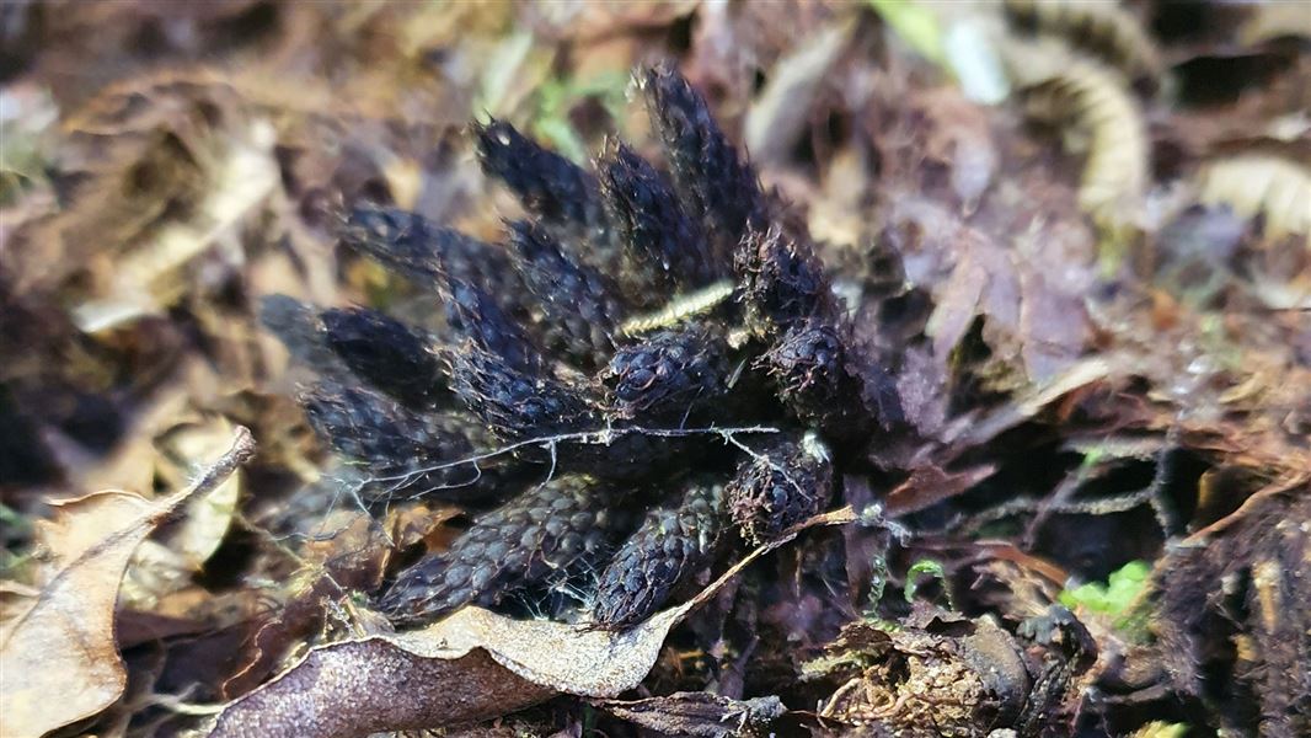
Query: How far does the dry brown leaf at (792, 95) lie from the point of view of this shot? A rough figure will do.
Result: Approximately 15 cm.
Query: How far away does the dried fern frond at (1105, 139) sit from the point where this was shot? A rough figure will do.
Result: The depth is 14 cm.
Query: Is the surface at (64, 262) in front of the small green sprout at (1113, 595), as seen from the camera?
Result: no
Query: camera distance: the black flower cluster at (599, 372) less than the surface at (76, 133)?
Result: yes
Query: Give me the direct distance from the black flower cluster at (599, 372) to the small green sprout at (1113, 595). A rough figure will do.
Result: I'd say 5 cm.
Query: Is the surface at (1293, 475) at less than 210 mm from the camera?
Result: yes
